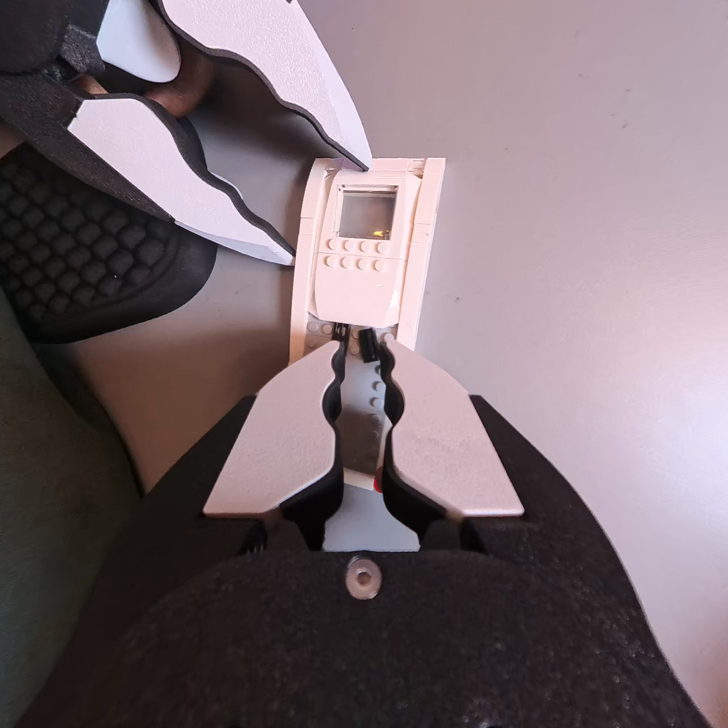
Order the grey plate at pixel (363, 378) and the spot at pixel (293, 72) by distance to the camera: which is closest?
Between the grey plate at pixel (363, 378) and the spot at pixel (293, 72), the lens is nearest to the spot at pixel (293, 72).
Camera-wise, the spot at pixel (465, 148) or the spot at pixel (617, 727), which is closer?
Of the two, the spot at pixel (465, 148) and the spot at pixel (617, 727), the one nearest the camera is the spot at pixel (617, 727).
Depth estimate for the spot at pixel (147, 631), please.
In camera coordinates, the spot at pixel (147, 631) has a depth of 0.044 m.
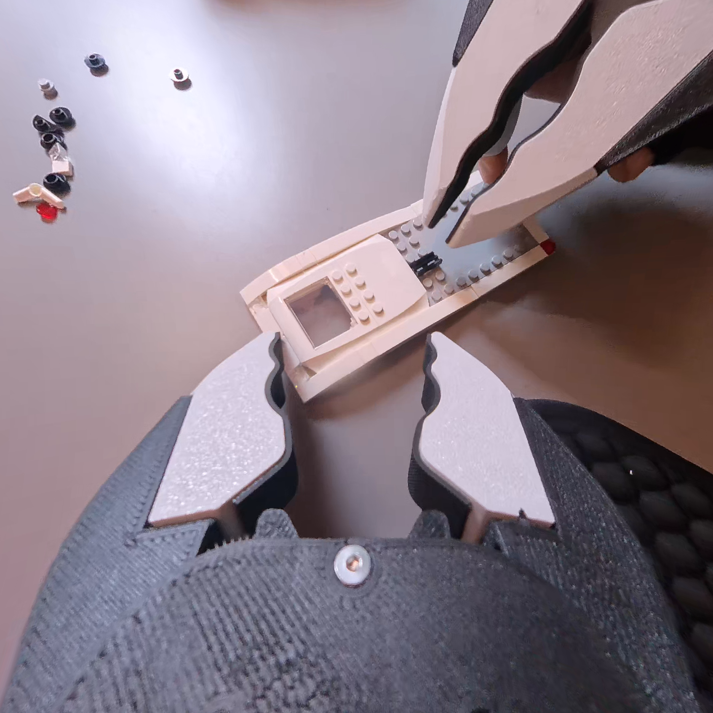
Order the spot at pixel (516, 455) and the grey studded plate at pixel (484, 262) by distance to the camera: which is closest?
Between the spot at pixel (516, 455) and the grey studded plate at pixel (484, 262), the lens is nearest to the spot at pixel (516, 455).
Camera-wise, the white brick model at pixel (365, 290) or the spot at pixel (566, 170), which is closer?
Of the two, the white brick model at pixel (365, 290) and the spot at pixel (566, 170), the one nearest the camera is the spot at pixel (566, 170).
Depth estimate for the spot at pixel (502, 488), please.
In camera coordinates, the spot at pixel (502, 488) has a depth of 0.066 m.
